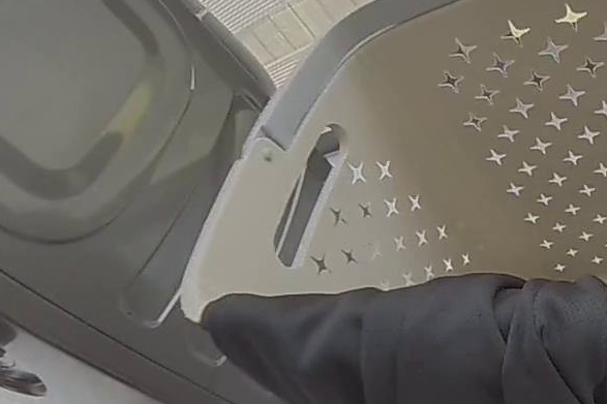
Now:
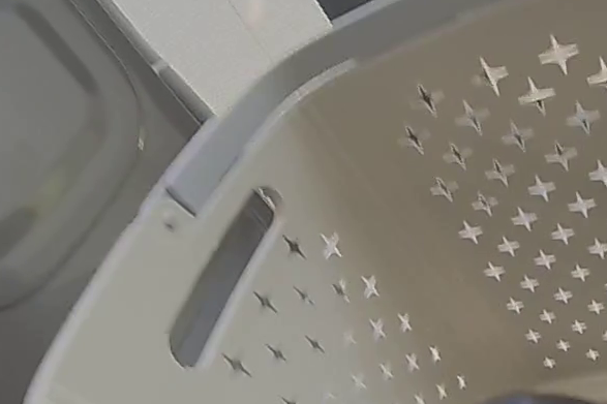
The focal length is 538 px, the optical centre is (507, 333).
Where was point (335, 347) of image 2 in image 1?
[390, 252]
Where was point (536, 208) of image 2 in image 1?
[551, 137]
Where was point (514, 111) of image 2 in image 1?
[534, 60]
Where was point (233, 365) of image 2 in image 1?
[318, 264]
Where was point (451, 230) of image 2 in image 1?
[480, 156]
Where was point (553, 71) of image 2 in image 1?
[566, 30]
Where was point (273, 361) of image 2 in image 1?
[346, 261]
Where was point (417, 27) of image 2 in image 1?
out of view
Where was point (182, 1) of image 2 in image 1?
out of view
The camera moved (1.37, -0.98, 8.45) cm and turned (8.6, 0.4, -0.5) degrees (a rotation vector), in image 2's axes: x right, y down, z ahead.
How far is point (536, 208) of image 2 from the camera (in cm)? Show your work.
Match in image 1: (551, 137)
Lens distortion: too large to triangulate
Depth ≈ 35.2 cm
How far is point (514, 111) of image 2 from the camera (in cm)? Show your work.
Match in image 1: (534, 60)
Lens distortion: too large to triangulate
Depth ≈ 29.6 cm
